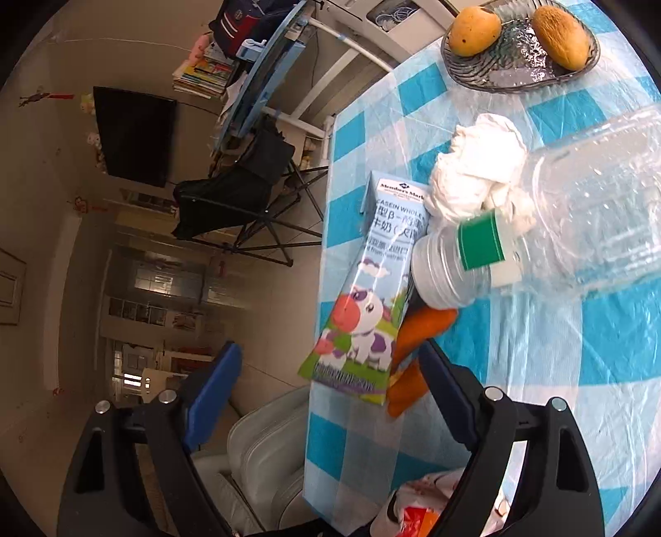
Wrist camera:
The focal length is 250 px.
Where in the image can you see a folding chair? -> (239, 198)
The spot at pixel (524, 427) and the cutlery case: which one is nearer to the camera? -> Cutlery case not found
am i right that the spot at pixel (277, 115) is further from camera than the milk carton -> Yes
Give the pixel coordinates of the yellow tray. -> Yellow tray not visible
